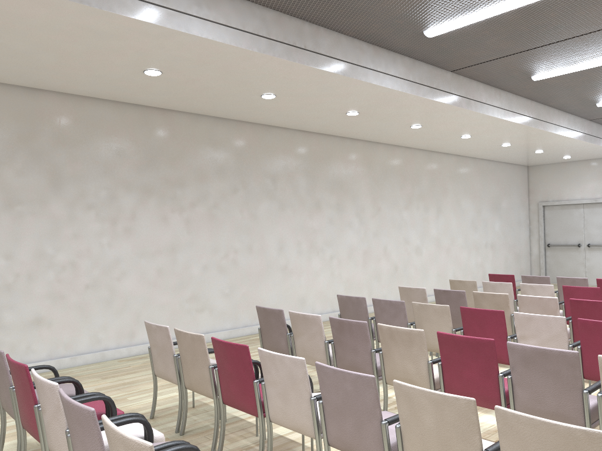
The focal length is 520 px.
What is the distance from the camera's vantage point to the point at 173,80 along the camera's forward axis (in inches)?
246

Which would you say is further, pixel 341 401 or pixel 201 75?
pixel 201 75

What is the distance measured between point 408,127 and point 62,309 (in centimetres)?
632

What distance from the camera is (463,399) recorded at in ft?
7.58

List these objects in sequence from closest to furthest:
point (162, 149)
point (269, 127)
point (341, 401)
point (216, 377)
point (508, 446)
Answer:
point (508, 446)
point (341, 401)
point (216, 377)
point (162, 149)
point (269, 127)

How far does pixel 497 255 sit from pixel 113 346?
10.7 meters

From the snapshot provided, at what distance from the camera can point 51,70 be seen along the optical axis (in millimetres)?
5771

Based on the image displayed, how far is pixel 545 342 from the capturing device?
4488 millimetres

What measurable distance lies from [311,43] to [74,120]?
10.7 feet

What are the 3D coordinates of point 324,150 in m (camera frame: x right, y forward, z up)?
(0.45, 9.85, 1.44)

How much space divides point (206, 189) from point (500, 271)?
9503 millimetres

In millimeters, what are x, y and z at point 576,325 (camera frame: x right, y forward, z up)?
(2891, 5472, -1047)

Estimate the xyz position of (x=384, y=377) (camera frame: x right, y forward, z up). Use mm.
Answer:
(683, 4283, -1244)

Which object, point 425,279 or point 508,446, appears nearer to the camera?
point 508,446

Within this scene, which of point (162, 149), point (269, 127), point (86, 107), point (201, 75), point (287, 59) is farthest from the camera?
point (269, 127)

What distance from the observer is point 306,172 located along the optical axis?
952 centimetres

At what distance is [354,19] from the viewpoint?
5795 millimetres

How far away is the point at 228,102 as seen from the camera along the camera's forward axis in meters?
7.32

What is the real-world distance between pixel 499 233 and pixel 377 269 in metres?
5.28

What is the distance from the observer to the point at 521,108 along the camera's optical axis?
367 inches

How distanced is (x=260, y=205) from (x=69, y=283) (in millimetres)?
3305

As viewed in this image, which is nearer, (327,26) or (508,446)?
(508,446)

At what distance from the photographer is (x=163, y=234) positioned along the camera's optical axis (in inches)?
299
